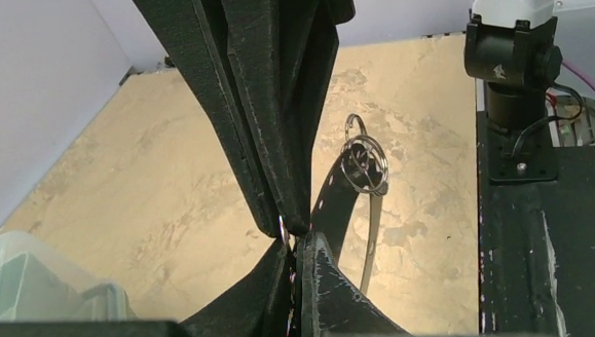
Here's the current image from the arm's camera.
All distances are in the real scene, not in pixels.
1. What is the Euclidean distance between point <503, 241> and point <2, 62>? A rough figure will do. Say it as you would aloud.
eighty-one centimetres
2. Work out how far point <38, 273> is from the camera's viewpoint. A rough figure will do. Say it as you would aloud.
thirty-three centimetres
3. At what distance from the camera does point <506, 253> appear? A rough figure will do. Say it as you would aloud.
forty-one centimetres
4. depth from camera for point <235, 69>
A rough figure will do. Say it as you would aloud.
twelve centimetres
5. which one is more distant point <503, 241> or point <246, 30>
point <503, 241>
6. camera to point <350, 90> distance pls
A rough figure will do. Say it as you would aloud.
sixty-eight centimetres
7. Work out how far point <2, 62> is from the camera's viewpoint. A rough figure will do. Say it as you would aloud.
seventy-six centimetres
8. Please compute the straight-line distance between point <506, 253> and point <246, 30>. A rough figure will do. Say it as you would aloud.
thirty-eight centimetres
